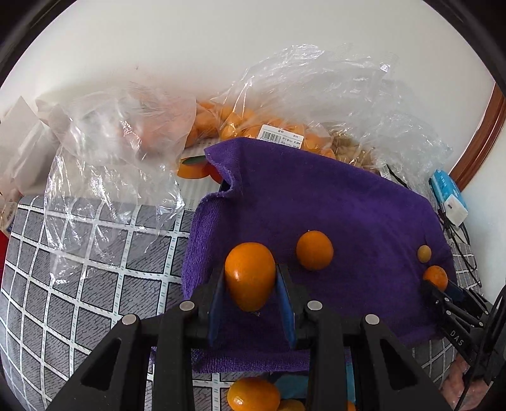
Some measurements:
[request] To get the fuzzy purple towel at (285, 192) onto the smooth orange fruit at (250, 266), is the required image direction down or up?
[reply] Down.
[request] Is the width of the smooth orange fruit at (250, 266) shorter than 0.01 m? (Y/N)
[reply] N.
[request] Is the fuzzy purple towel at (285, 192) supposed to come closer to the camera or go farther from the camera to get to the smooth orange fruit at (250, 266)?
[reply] Closer.
